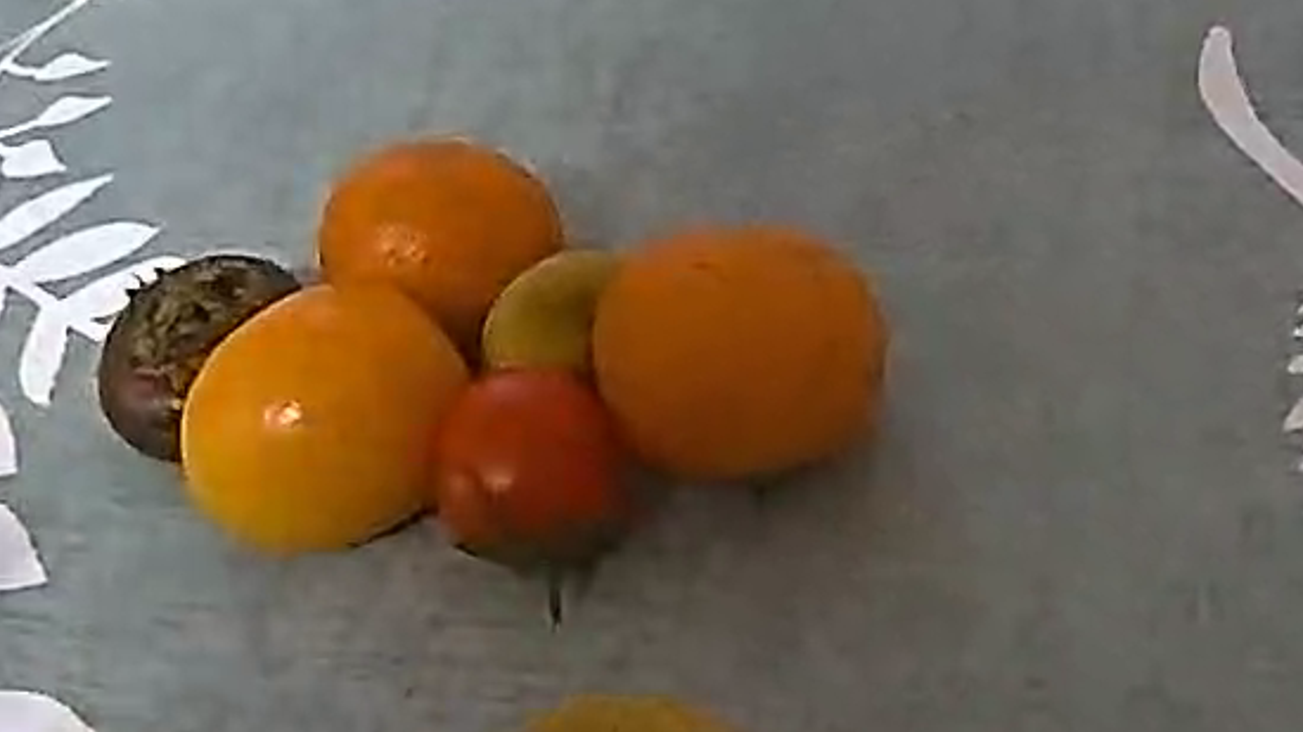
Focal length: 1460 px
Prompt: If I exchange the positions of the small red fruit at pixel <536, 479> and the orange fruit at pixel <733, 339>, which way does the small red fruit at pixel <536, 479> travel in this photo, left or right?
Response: right

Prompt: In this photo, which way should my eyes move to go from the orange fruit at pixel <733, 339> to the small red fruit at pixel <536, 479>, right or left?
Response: left

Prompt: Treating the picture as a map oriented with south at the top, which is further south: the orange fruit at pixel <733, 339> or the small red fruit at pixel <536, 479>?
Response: the orange fruit

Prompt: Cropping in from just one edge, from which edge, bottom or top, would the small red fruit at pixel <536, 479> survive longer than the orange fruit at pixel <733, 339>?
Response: top

